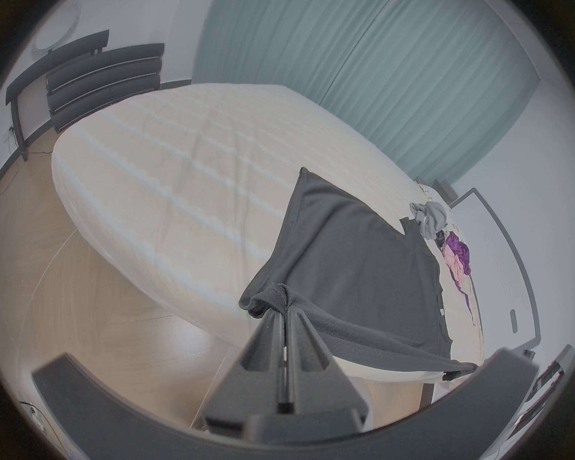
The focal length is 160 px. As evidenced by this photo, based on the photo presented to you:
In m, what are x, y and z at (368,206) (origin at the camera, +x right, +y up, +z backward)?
(0.223, 0.065, -0.405)

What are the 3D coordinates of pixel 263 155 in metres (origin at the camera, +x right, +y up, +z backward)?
(-0.052, 0.162, -0.323)

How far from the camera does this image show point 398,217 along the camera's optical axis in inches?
19.31

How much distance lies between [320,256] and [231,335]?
0.171m

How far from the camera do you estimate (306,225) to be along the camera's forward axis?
0.260 meters

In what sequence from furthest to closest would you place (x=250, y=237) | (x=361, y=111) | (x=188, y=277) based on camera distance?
(x=361, y=111), (x=250, y=237), (x=188, y=277)

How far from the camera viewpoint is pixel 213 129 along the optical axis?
0.976ft

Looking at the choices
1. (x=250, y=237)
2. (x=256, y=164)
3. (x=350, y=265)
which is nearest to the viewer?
(x=250, y=237)

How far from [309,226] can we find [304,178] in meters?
0.129

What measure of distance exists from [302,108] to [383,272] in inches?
33.53

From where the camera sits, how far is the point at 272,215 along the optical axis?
247 mm

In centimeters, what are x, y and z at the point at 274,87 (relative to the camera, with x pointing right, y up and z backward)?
(-8.3, 93.2, -82.0)

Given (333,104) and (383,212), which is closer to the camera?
(383,212)

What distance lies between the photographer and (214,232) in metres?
0.192

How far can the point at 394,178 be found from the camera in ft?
2.525

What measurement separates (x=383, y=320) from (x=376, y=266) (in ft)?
0.357

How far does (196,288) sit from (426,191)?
173.7cm

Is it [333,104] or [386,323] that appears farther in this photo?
[333,104]

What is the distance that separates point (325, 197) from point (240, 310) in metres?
0.263

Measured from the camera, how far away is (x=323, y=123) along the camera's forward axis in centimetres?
70.2

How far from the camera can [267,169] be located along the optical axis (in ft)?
0.994

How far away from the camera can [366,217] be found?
366mm

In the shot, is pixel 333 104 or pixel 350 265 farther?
pixel 333 104
